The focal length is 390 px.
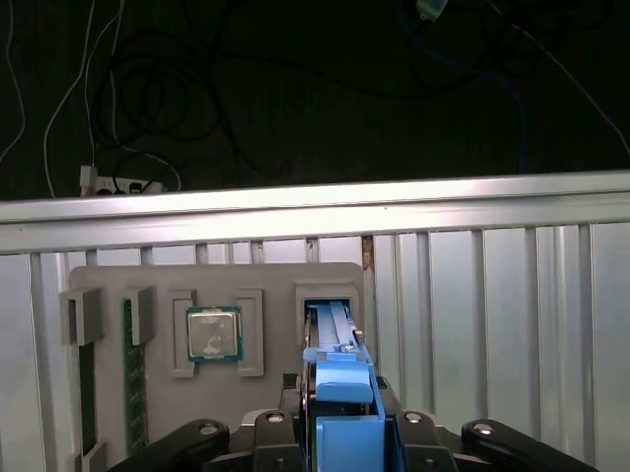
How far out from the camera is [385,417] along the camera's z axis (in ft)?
0.38

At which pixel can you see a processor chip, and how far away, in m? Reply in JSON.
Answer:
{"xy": [214, 333], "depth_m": 0.262}

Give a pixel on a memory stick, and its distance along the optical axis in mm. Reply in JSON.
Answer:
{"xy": [131, 378], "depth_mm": 257}

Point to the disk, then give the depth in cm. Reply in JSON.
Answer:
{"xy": [332, 329], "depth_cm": 17.9}

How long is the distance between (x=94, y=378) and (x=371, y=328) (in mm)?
200

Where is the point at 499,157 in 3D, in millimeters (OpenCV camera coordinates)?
(535, -242, 1123)

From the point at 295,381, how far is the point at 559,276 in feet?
0.79

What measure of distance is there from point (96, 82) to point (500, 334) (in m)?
1.24

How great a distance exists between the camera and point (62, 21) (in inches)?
43.48

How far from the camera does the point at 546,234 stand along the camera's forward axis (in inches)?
11.21

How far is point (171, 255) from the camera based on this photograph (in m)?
0.28

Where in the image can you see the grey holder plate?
(274, 393)

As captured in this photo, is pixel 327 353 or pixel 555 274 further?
pixel 555 274

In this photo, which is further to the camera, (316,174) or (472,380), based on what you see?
(316,174)

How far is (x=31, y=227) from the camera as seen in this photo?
27.8cm

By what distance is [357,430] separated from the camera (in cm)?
11.4

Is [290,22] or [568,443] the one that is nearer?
[568,443]

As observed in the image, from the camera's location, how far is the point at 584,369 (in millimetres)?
289

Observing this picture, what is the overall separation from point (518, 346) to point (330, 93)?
3.157 ft

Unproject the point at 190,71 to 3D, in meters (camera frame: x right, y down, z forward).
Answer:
(-0.354, -0.483, 1.099)

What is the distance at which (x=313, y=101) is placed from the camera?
3.622 ft
